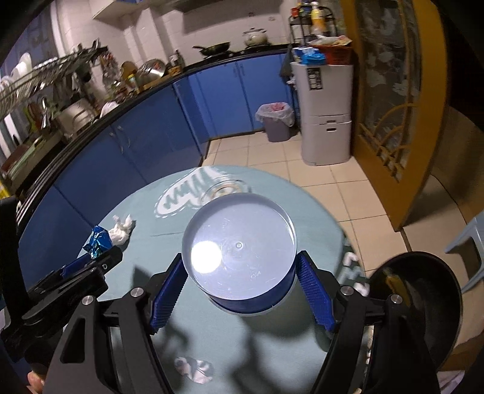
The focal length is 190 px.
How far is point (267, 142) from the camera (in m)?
1.537
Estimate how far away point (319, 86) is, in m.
0.794
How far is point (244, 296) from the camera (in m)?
0.089
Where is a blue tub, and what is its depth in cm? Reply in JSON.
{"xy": [242, 257], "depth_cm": 10.2}
